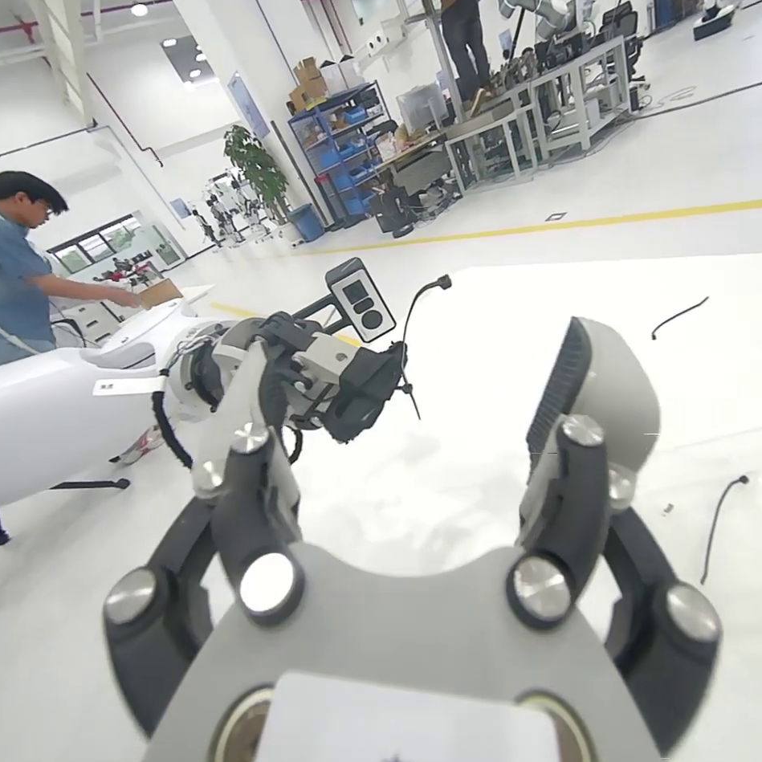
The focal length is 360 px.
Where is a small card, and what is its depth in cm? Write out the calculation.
Location: (329, 729)
Edge pixels: (265, 727), (553, 727)
Apparent size = 553 − 265 = 288 px
Real size ≈ 3.5 cm
Depth = focal length × real size / apparent size = 360 × 3.5 / 288 = 4.4 cm
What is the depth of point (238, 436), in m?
0.085
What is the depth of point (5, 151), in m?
4.995
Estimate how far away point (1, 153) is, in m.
4.972
